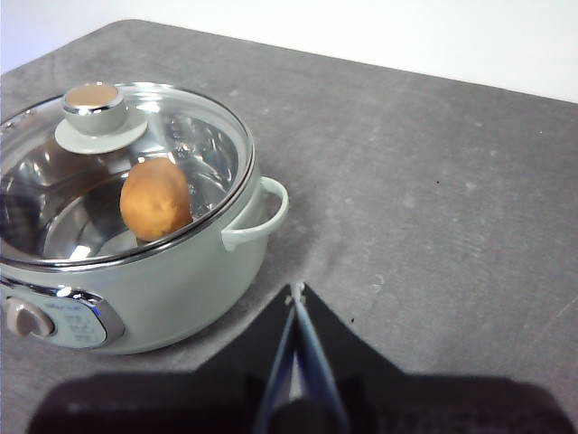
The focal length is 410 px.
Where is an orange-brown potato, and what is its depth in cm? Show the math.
Location: (155, 198)
Edge pixels: (120, 210), (187, 188)
Span in pixels = sqrt((187 - 120)**2 + (210 - 188)**2) = 71 px
Real span ~ 6.2 cm
Distance from the camera = focal length * real span / span in pixels = 410 * 6.2 / 71 = 35.8 cm
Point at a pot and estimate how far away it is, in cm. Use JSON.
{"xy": [88, 287], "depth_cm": 27.8}
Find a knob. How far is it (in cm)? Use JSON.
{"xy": [24, 316], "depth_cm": 29.2}
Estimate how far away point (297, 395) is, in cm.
34.2
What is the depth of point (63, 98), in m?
0.305
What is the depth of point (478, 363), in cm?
35.9
